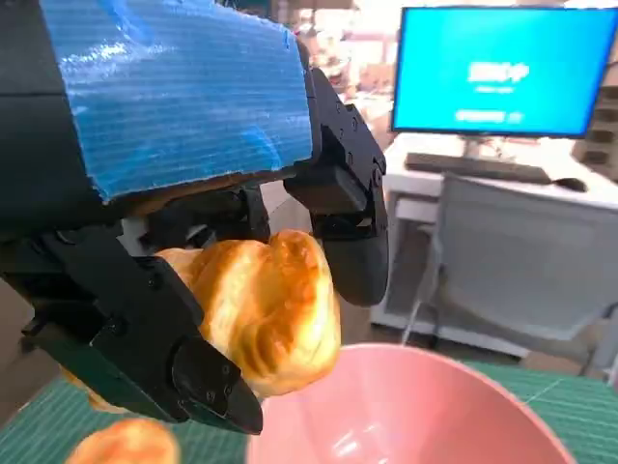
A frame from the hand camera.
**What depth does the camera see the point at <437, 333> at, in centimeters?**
Roughly 162.4 cm

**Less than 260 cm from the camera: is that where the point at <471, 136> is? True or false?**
True

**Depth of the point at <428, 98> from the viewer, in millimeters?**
Roughly 1127 mm

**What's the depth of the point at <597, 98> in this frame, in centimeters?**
Roughly 104.8 cm

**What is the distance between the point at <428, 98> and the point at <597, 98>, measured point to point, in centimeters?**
Roughly 45.7 cm

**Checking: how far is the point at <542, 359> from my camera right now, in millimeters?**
Roughly 1540 mm

